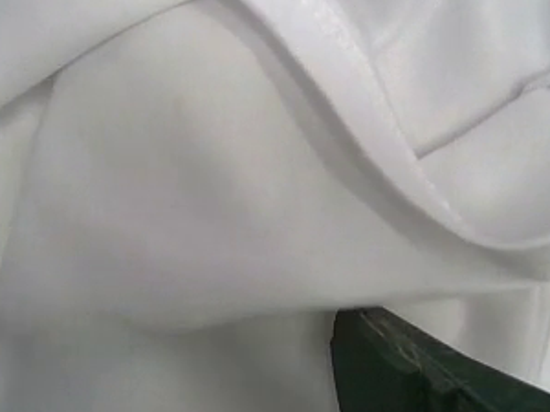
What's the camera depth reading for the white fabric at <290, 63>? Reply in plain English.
Roughly 14.6 cm.
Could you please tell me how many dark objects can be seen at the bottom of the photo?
There is one dark object at the bottom.
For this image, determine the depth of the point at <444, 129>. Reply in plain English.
15.8 cm from the camera.
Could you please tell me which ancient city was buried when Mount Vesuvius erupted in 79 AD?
The Roman city of Pompeii was buried by that eruption, as was nearby Herculaneum.
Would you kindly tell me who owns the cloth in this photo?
Sorry, I can't tell from the photo.
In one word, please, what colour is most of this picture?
White
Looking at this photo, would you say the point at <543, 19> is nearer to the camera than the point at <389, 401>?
No
